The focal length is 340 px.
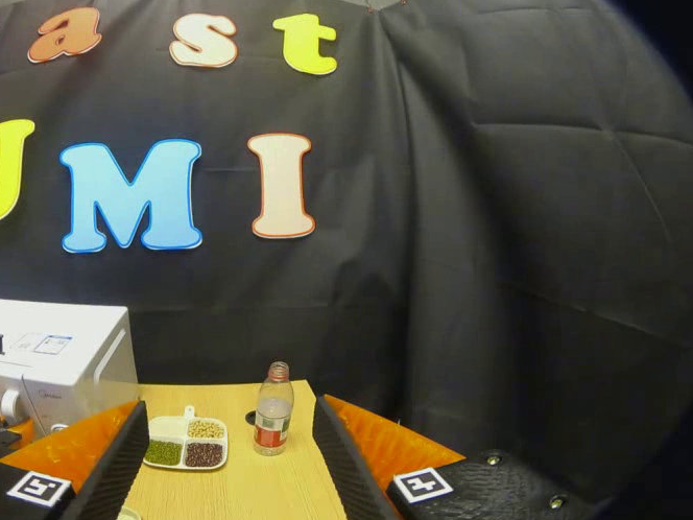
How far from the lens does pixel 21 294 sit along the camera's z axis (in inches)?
19.52

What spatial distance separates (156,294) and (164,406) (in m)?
0.294

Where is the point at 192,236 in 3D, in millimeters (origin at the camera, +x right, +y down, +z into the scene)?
(-344, -62, 691)

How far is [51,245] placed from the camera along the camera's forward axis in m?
0.530

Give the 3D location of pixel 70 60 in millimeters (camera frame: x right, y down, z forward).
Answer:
(-617, -601, 473)

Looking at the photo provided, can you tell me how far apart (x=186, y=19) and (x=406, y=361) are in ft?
3.955

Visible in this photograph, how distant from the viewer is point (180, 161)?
657 millimetres

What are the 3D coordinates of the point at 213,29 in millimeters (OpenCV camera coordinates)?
(-284, -719, 654)

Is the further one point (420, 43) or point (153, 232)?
point (420, 43)

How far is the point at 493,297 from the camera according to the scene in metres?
0.690

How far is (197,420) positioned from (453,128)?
921mm

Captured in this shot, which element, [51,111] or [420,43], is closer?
[51,111]

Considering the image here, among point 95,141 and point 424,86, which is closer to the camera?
point 95,141

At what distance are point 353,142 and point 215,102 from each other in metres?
0.372

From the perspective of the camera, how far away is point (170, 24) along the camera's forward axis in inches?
23.33

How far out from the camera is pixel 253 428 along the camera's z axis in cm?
54.9

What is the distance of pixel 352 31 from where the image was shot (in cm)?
84.0

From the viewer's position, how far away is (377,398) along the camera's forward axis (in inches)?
37.62

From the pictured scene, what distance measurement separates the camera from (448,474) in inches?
3.02

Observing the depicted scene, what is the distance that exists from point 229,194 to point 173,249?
0.633 feet

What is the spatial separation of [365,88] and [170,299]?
838 millimetres
